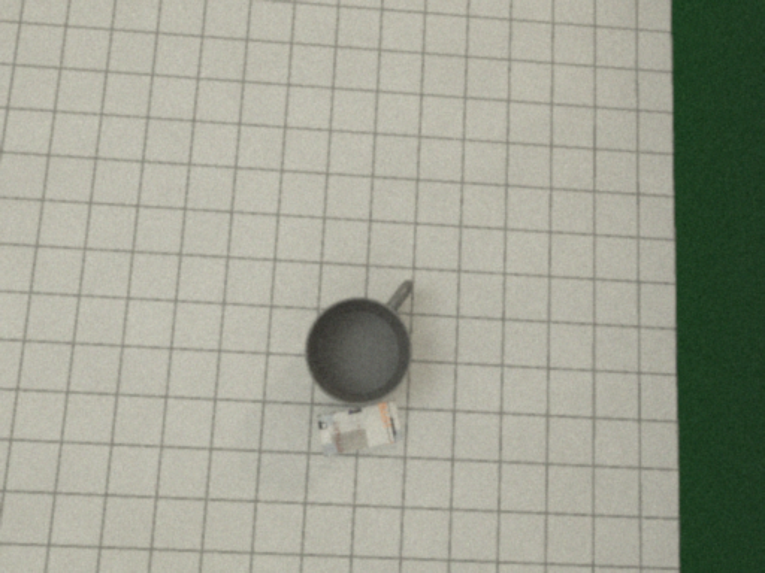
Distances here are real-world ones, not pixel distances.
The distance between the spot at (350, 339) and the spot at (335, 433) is 8 cm.
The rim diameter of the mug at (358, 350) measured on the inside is 7 cm.
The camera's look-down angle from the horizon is 82°.
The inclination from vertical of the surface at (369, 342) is 90°.
